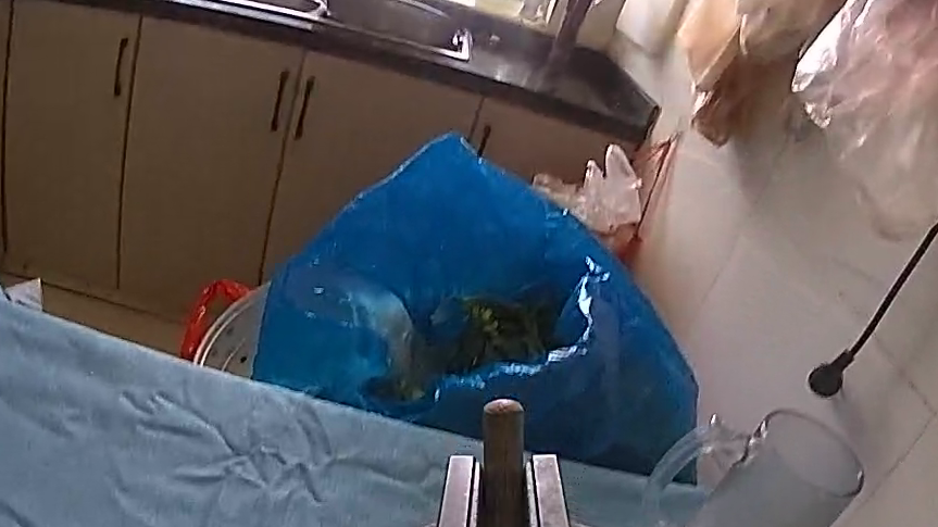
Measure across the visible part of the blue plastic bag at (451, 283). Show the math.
Physical size ≈ 40.9 cm
Edge pixels: (309, 245), (676, 344)
Size in the image = sqrt((676 - 309)^2 + (344 - 245)^2) = 380 px
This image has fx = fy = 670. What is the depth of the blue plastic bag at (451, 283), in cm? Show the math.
Depth = focal length * physical size / size in the image = 670 * 40.9 / 380 = 72.1 cm
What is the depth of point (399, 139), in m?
1.32
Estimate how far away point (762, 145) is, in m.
0.88
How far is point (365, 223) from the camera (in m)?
0.66
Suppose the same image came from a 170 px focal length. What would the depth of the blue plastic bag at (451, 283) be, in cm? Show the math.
Depth = focal length * physical size / size in the image = 170 * 40.9 / 380 = 18.3 cm
